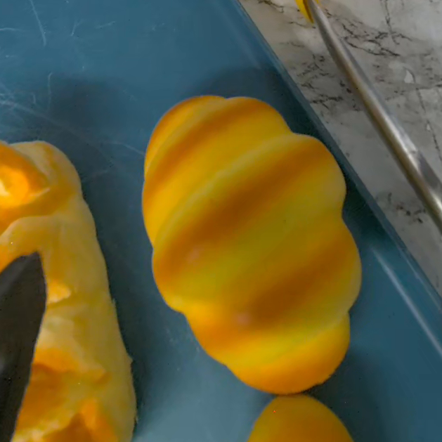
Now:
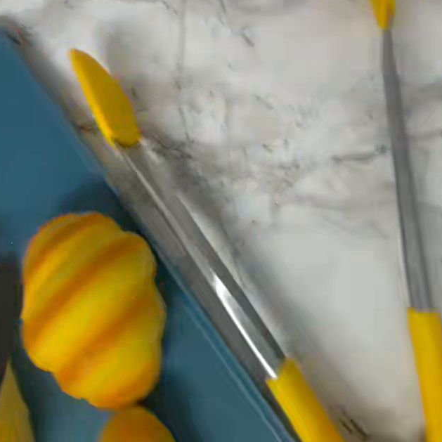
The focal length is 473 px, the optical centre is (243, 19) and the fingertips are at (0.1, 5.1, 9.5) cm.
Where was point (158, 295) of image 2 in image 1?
[349, 239]
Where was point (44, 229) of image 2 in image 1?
[183, 109]
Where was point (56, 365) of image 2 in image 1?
[194, 315]
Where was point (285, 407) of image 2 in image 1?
out of view
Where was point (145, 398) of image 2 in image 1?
[319, 385]
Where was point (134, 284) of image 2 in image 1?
[318, 218]
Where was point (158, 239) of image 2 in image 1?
[348, 156]
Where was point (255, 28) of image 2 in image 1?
out of view
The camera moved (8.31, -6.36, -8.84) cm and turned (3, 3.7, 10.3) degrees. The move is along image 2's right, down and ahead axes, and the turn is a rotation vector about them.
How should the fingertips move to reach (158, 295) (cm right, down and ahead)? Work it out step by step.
In image 1: (349, 239)
Lens distortion: small
With the camera's turn undone = (349, 239) rotated by (-3, -3.7, -10.3) degrees = (360, 246)
Shift in x = 360 - 158 = 202 px
Pixels from centre = 360 - 243 = 117 px
Depth = (focal length · move right - pixels from centre · move ahead) / shift = (473 · 8.31 - 117 · (-8.84)) / 202 = (3930.63 - (-1034.28)) / 202 = 4964.91 / 202 = 24.6 cm
Right of the camera ≈ -4.4 cm
Down from the camera ≈ 13.4 cm
Offset = (right, down, depth) - fingertips = (-4.4, 13.4, 24.6) - (0.1, 5.1, 9.5) = (-4.5, 8.3, 15.1) cm
Is that point where the fingertips would close? no
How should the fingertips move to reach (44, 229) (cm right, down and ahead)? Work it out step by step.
In image 1: (183, 109)
Lens distortion: small
With the camera's turn undone = (183, 109) rotated by (-3, -3.7, -10.3) degrees = (171, 148)
Shift in x = 171 - 44 = 127 px
Pixels from centre = 171 - 243 = -72 px
Depth = (focal length · move right - pixels from centre · move ahead) / shift = (473 · 8.31 - (-72) · (-8.84)) / 127 = (3930.63 - 636.48) / 127 = 3294.15 / 127 = 25.9 cm
Right of the camera ≈ -10.9 cm
Down from the camera ≈ 10.7 cm
Offset = (right, down, depth) - fingertips = (-10.9, 10.7, 25.9) - (0.1, 5.1, 9.5) = (-11.0, 5.6, 16.4) cm
Is that point where the fingertips would close? no
